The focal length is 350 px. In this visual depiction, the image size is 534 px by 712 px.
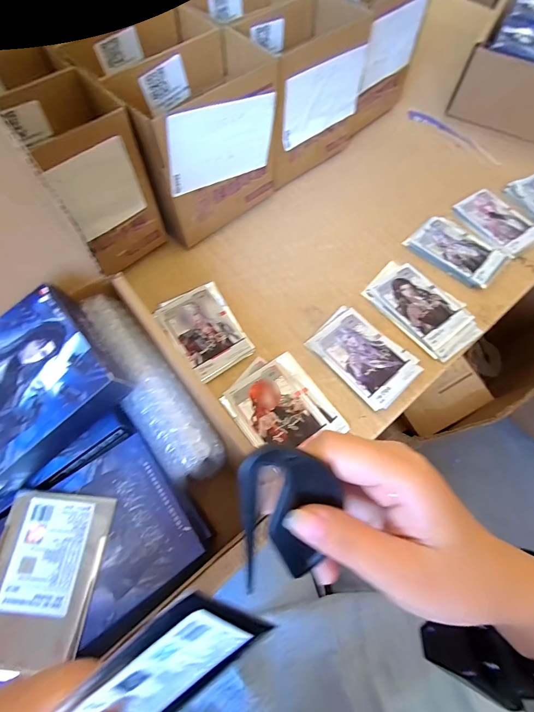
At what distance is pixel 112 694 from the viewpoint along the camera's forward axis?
13.8cm

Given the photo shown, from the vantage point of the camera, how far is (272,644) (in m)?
0.392

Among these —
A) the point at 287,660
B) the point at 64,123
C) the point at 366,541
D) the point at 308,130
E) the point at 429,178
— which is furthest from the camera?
the point at 429,178

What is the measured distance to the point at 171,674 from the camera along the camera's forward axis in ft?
0.491

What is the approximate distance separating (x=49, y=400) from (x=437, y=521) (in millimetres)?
232

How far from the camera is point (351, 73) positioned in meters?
0.424

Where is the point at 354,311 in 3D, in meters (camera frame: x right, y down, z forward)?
(0.098, -0.050, 0.390)

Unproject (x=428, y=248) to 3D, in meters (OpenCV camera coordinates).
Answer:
(0.201, -0.134, 0.430)

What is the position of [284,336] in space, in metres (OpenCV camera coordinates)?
(0.019, -0.022, 0.379)

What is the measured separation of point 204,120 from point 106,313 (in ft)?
0.649

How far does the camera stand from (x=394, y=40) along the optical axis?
1.480 feet

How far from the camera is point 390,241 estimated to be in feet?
1.465

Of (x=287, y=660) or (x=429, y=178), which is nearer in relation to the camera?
(x=287, y=660)

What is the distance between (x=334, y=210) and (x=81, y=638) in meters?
0.498

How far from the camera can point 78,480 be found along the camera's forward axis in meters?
0.251

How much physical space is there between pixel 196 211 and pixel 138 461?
10.63 inches

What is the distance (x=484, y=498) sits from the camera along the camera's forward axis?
1044 mm

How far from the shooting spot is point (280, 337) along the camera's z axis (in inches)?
14.89

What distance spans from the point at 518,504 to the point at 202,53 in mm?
1351

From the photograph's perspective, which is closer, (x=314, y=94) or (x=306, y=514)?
(x=306, y=514)

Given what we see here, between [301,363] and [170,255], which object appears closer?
[301,363]

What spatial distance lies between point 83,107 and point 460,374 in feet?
2.275

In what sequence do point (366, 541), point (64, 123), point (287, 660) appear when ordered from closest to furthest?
point (366, 541), point (64, 123), point (287, 660)
